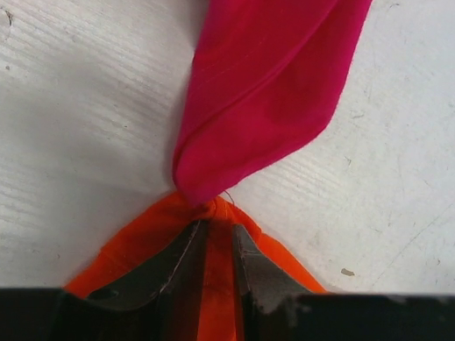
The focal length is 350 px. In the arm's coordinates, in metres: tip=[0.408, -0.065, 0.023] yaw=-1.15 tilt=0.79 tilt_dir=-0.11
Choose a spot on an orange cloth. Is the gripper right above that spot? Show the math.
Orange cloth: at (145, 236)
Where the gripper would land: (214, 228)
Gap right in the image ≈ -0.030 m
Gap up in the image ≈ 0.000 m
Image right, in the arm's axes = (cos(yaw), sin(yaw)) = (cos(-1.15), sin(-1.15)) = (0.408, -0.913)
Image up, in the arm's axes = (-sin(yaw), cos(yaw)) = (0.913, 0.408)
Move = gap right × image right + gap up × image up = -0.030 × (0.408, -0.913) + 0.000 × (0.913, 0.408) = (-0.012, 0.027) m
Target = tip + move = (0.408, -0.065) + (-0.012, 0.027) = (0.396, -0.038) m
Length of the move = √((-0.012)² + 0.027²) = 0.030 m
Lined up (within 0.02 m)? 0.030 ≥ 0.02, so no
